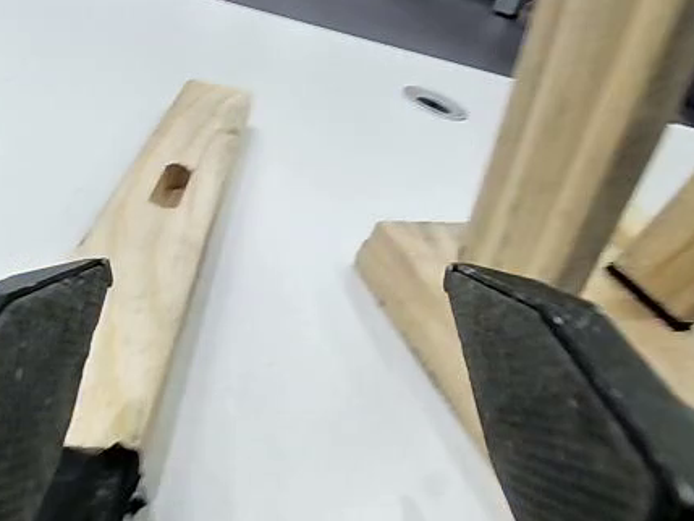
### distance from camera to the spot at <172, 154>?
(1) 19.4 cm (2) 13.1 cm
(1) 19.4 cm

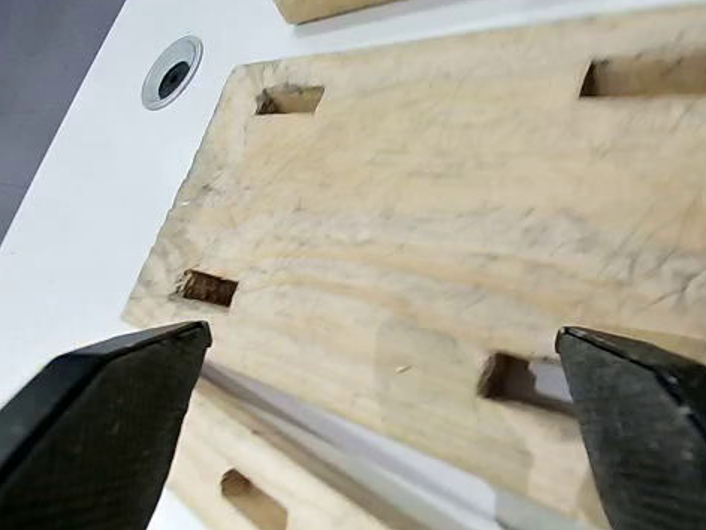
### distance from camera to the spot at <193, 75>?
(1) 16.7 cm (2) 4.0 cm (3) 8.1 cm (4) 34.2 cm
(4) 34.2 cm

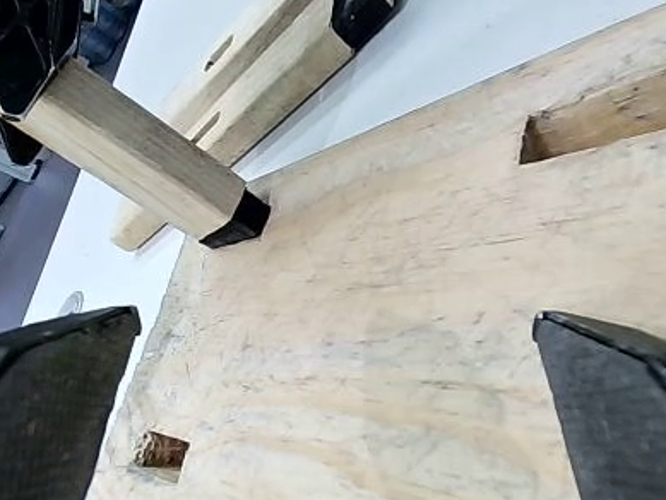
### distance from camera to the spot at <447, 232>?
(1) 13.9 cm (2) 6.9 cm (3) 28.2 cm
(1) 13.9 cm

